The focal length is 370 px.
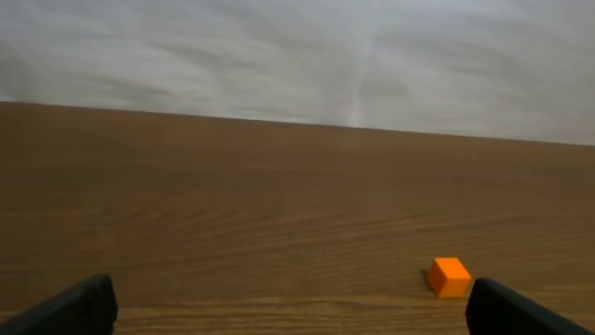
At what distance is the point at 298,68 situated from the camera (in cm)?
61.6

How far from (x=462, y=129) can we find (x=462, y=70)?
0.127 meters

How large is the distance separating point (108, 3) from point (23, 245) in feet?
1.176

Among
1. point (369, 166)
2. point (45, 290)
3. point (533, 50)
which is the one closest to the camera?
point (45, 290)

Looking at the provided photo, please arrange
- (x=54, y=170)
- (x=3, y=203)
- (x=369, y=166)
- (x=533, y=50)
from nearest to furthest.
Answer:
(x=3, y=203)
(x=54, y=170)
(x=369, y=166)
(x=533, y=50)

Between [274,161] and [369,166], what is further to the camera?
[369,166]

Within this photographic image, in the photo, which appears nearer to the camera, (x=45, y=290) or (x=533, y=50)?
(x=45, y=290)

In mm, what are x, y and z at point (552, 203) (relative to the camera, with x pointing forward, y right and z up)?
(565, 388, -54)

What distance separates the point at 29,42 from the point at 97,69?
9.3 centimetres

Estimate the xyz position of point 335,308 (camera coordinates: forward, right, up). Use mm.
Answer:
(318, 33, -121)

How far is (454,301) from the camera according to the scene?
348 mm

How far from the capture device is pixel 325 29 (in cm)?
59.1

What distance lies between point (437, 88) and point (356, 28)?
0.200m

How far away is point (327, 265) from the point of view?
0.363 meters

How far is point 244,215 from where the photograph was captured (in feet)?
1.347

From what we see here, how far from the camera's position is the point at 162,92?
593 millimetres

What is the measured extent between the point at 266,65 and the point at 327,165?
0.657ft

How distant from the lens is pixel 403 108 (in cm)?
69.4

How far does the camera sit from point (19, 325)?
6.9cm

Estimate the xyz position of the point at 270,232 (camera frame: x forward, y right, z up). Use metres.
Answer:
(0.392, -0.029, -0.069)

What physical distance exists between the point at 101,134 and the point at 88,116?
0.227 ft

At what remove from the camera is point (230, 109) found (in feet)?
2.077
